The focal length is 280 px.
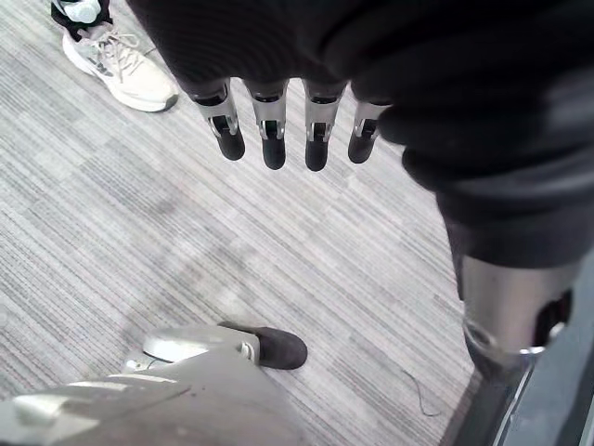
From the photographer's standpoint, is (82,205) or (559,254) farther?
(82,205)

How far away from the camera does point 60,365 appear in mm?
483

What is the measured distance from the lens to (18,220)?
538mm

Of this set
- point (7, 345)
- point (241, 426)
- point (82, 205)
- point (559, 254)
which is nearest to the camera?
point (559, 254)

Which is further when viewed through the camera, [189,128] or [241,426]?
[189,128]

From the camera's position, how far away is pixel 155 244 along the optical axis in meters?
0.57

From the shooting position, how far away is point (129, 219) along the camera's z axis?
1.892 ft

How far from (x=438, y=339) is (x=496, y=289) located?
634mm

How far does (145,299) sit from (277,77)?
566mm

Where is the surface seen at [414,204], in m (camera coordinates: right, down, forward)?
(0.275, -0.066, 0.711)

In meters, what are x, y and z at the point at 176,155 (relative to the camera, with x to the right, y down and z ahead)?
(-0.289, -0.170, 0.636)

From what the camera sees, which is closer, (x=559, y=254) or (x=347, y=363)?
(x=559, y=254)

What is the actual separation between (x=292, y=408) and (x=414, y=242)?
1.451ft

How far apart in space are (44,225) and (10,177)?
0.13 m

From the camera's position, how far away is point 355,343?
58.3 cm

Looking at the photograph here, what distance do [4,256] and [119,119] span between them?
351 mm

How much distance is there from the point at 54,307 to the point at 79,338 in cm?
7.5

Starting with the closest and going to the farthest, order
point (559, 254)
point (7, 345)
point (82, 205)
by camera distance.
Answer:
point (559, 254) → point (7, 345) → point (82, 205)

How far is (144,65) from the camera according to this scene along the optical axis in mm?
641

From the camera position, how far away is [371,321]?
603 millimetres

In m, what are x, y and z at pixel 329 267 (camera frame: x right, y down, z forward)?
(0.055, 0.079, 0.623)

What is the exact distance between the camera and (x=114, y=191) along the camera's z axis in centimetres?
58.8

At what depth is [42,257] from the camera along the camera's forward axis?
0.53 meters
